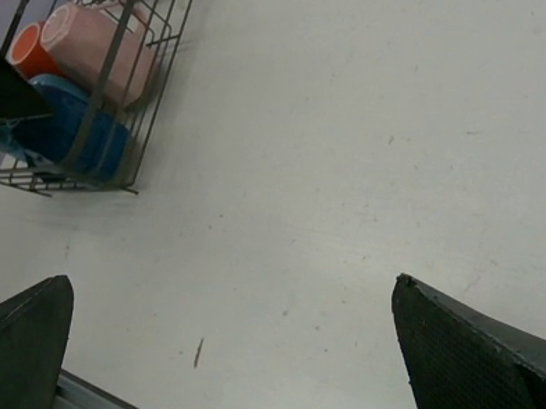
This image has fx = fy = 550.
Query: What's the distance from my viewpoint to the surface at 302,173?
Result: I'd estimate 47.6 cm.
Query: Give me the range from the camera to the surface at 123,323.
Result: 53.4 cm or so.
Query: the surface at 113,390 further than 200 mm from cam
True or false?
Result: true
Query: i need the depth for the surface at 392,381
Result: About 36.9 cm from the camera.
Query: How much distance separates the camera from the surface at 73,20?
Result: About 54.6 cm.
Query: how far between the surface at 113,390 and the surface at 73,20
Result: I get 37.1 cm.
